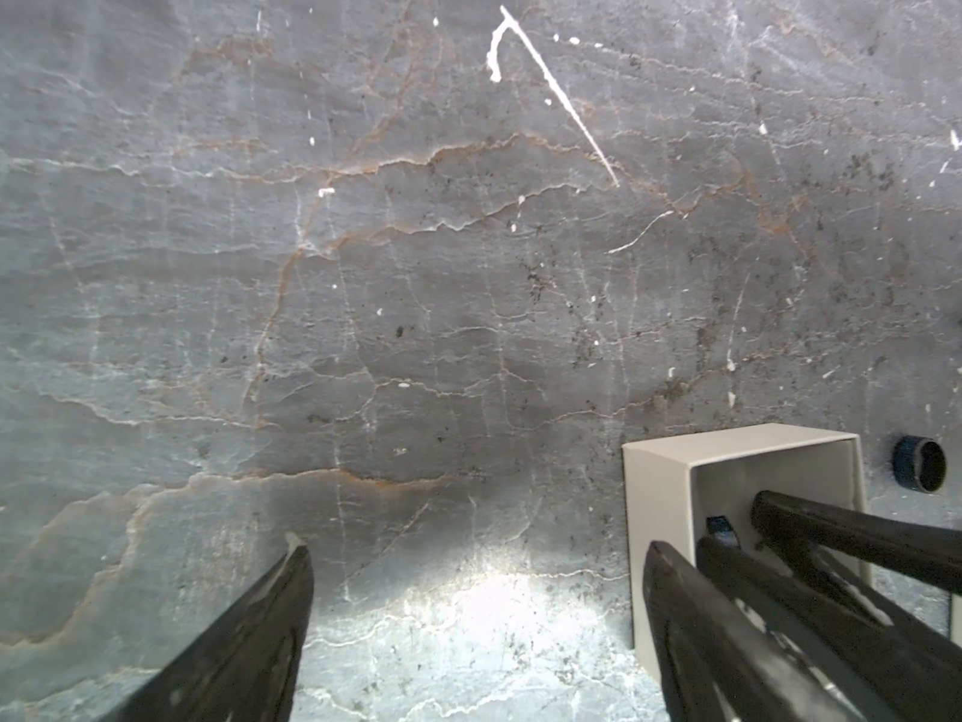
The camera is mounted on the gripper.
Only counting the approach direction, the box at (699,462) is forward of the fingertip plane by 32 mm.
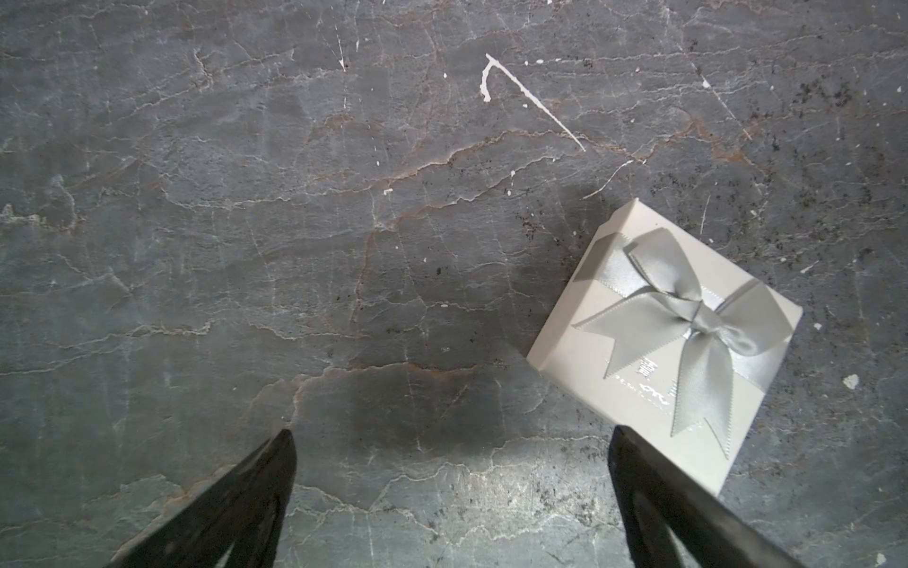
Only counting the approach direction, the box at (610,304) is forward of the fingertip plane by 38 mm.
